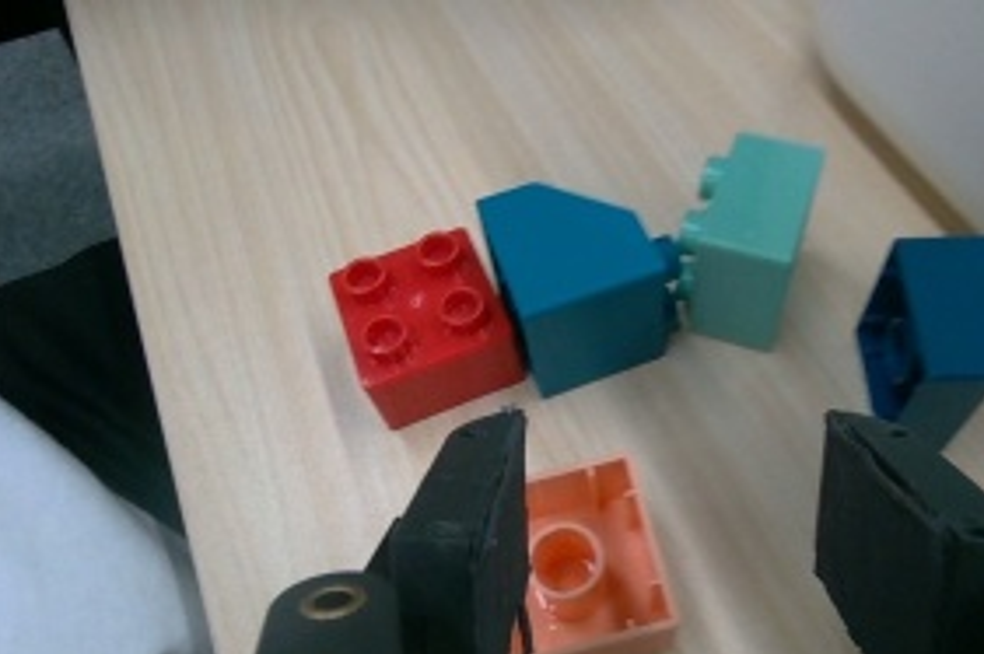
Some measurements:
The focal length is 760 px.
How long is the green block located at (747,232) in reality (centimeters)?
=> Around 4.3 centimeters, longest side.
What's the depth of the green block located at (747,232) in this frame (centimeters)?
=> It's about 14.6 centimeters away.
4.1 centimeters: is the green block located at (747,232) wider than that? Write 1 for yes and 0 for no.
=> 0
